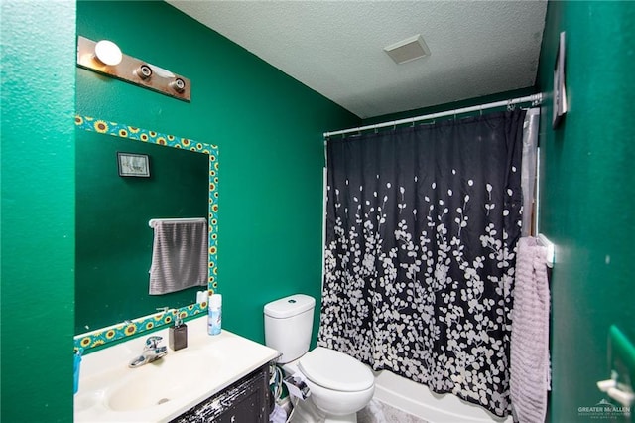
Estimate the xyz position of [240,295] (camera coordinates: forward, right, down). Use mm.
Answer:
(1654, -472, 515)

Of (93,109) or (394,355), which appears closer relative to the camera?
(93,109)

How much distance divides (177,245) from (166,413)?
72cm

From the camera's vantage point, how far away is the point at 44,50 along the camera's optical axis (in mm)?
472

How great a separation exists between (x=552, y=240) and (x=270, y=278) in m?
1.53

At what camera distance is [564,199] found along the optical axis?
0.85 m

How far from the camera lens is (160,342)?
1228 mm

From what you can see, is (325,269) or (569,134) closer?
(569,134)

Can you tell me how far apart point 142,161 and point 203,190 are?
31cm

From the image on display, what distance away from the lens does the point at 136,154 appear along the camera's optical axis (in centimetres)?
121

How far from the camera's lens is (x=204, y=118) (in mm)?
1471

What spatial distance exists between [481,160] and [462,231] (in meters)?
0.48

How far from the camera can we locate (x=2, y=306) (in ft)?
1.39

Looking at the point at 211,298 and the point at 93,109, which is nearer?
the point at 93,109

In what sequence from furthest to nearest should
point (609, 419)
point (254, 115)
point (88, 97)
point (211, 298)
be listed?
point (254, 115) → point (211, 298) → point (88, 97) → point (609, 419)

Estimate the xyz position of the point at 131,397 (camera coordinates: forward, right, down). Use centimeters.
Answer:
(103, -71, 71)

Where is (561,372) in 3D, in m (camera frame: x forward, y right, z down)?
(0.86, 0.78, 0.52)

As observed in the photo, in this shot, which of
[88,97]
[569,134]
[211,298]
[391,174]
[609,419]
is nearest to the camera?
[609,419]

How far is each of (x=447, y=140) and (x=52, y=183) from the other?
2.02 m

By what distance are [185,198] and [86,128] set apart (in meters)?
0.47

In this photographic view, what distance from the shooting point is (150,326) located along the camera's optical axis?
48.7 inches

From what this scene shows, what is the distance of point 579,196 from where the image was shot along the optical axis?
669 mm

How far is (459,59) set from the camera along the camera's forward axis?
69.1 inches
